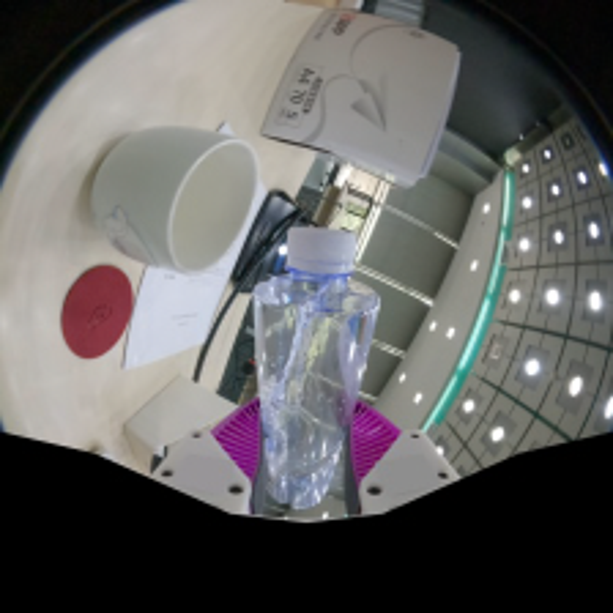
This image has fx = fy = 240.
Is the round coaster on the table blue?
No, the round coaster is red.
Which one is closer to the lens, the white cup seen at 176,192 or the green strip seen at 496,296, in this image?
the white cup
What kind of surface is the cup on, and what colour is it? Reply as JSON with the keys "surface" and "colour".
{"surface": "table", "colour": "beige"}
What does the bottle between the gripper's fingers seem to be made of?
Clear plastic
